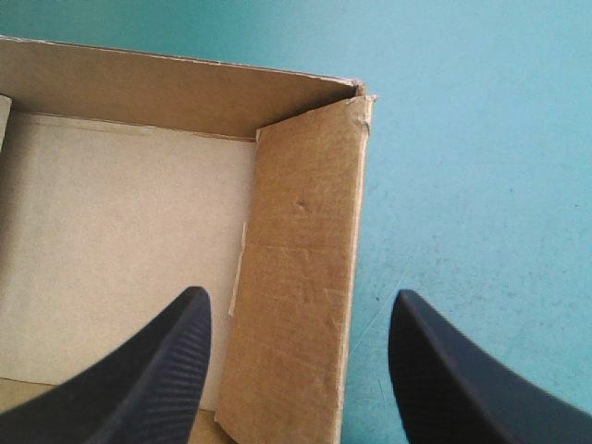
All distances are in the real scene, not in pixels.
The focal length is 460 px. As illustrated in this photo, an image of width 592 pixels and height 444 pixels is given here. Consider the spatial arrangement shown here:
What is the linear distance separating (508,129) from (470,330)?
0.456 feet

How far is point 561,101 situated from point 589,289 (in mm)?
129

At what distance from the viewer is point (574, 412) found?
6.9 cm

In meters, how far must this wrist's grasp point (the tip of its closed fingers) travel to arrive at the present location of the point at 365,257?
0.191

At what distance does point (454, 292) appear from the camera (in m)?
0.304

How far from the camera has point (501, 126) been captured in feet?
1.047

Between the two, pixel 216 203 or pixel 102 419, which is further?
pixel 216 203

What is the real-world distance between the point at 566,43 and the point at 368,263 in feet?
0.689

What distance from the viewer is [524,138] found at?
1.041ft

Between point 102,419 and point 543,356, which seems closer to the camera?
point 102,419

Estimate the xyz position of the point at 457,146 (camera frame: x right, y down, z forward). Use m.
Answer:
(0.113, -0.037, 0.318)

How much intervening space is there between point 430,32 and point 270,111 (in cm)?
14.9

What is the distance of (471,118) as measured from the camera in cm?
32.0

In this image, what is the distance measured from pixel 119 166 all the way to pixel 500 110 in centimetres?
26.3

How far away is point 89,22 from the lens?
0.337 meters

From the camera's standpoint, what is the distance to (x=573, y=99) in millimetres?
320

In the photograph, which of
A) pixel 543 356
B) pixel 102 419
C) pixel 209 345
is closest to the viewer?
pixel 102 419

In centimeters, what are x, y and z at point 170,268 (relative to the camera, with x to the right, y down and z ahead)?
(-8.0, 4.4, 29.6)

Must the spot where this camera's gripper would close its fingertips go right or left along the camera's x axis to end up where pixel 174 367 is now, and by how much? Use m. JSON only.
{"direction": "left", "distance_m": 0.025}

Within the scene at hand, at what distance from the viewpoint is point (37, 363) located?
0.946ft

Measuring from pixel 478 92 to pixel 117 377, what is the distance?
1.020 feet

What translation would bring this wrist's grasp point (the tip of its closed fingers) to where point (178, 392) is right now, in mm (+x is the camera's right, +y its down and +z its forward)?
(-25, 7, -28)

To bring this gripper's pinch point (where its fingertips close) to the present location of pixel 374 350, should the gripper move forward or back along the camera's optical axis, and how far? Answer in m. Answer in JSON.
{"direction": "forward", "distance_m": 0.177}

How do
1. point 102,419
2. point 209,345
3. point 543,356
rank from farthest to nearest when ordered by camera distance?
point 543,356 → point 209,345 → point 102,419

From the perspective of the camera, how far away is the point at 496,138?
318 mm

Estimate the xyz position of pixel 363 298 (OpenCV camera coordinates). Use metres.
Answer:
(0.046, 0.065, 0.304)

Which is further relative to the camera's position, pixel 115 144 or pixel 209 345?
pixel 115 144
